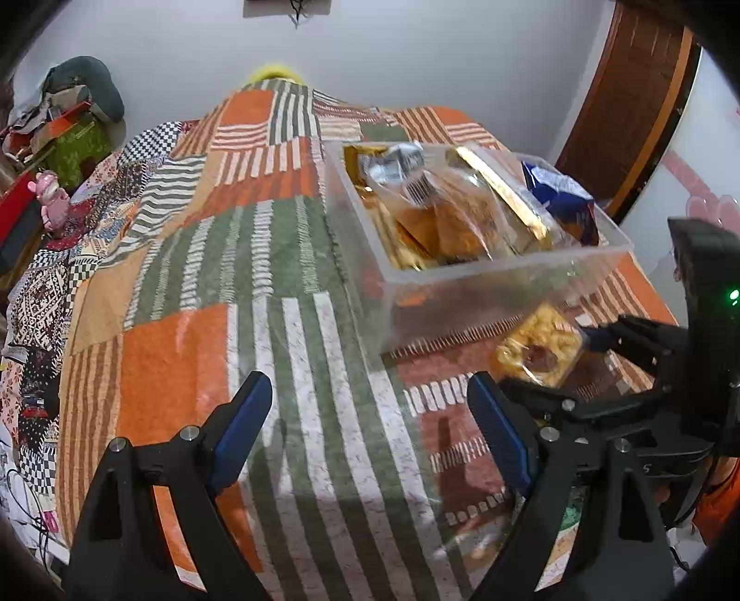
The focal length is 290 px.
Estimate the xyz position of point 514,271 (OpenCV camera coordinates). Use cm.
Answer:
(7.5, -1.5, 13.6)

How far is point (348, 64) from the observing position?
1076 mm

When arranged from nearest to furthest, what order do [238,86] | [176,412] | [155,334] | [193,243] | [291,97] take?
[176,412] → [155,334] → [193,243] → [291,97] → [238,86]

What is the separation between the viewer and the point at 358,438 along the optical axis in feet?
0.468

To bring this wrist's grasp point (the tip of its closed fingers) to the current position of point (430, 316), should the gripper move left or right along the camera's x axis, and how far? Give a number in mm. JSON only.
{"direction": "right", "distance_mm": 32}

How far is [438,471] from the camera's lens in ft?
0.427

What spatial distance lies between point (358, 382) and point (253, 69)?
1519 mm

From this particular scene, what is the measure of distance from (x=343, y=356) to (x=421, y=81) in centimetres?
166.2

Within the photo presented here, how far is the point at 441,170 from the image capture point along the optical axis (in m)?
0.143

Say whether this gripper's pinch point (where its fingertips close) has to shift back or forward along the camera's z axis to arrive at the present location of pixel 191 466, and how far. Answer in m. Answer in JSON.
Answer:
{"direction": "back", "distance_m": 0.076}

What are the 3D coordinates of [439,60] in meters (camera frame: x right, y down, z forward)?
(0.375, -1.317, 1.125)

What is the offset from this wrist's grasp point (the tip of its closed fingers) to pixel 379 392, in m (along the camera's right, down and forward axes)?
(0.005, 0.019, 0.029)

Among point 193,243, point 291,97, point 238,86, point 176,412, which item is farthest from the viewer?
point 238,86

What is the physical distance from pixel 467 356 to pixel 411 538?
119mm

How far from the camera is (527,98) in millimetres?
1356

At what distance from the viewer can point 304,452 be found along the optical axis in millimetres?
143

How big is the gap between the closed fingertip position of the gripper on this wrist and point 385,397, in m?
0.035

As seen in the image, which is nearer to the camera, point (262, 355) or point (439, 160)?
point (262, 355)

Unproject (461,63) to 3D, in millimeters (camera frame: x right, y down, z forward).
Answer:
(511, -1344, 1145)

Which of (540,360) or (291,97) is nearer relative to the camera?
(540,360)

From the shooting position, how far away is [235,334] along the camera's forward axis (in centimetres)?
17.8

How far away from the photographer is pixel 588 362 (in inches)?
6.89

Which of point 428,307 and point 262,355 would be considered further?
point 262,355

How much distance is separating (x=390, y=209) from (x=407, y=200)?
17 millimetres

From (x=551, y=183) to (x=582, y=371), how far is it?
0.171 meters

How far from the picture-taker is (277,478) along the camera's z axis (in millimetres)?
130

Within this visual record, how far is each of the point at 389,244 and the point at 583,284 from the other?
0.590ft
